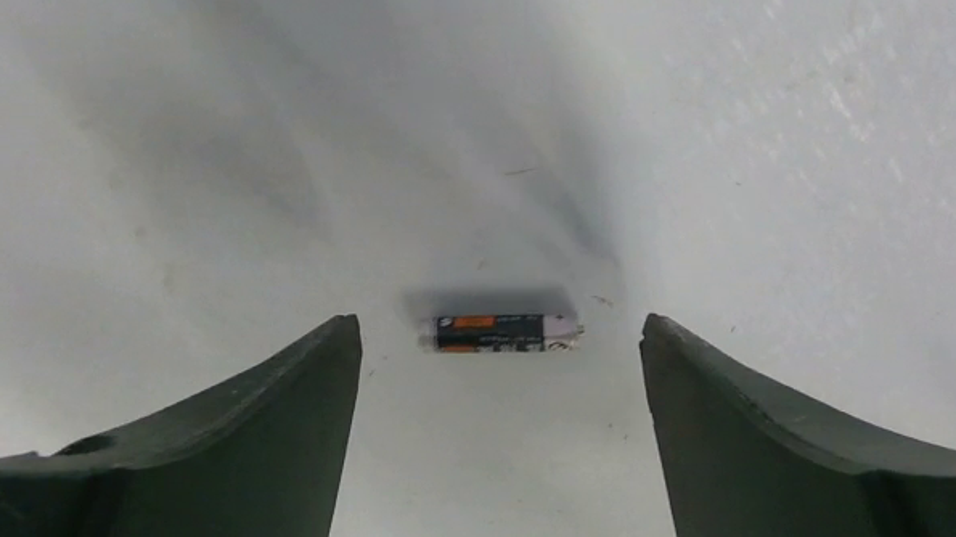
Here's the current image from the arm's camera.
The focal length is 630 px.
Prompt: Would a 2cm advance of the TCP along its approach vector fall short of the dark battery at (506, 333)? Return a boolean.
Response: False

